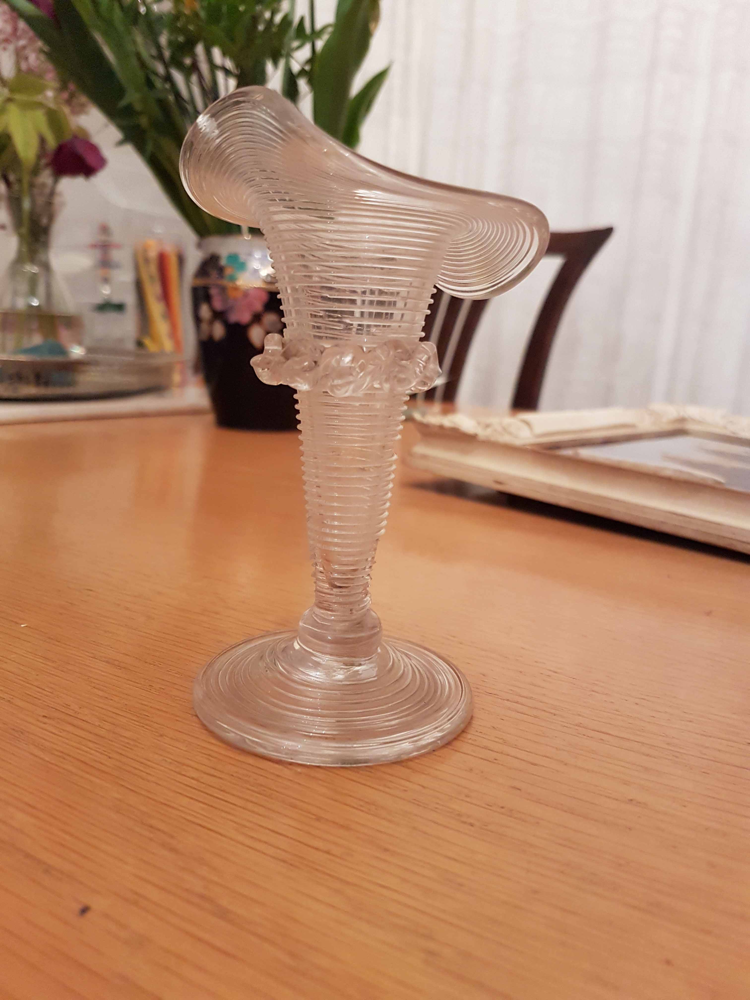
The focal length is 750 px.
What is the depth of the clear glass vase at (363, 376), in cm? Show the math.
Opposite edges: (274, 89), (274, 760)
True size ≈ 17.2 cm
Size in pixels = 760 − 89 = 671 px
Distance = focal length × true size ÷ size in pixels = 750 × 17.2 ÷ 671 = 19.2 cm
